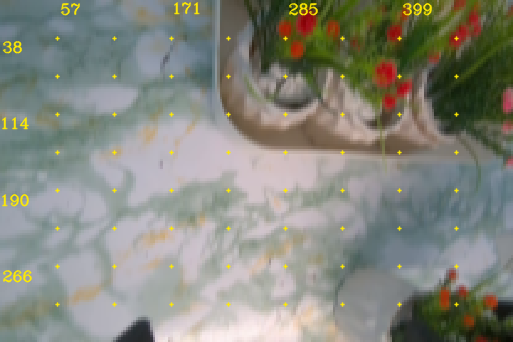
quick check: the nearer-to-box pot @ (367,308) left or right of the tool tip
right
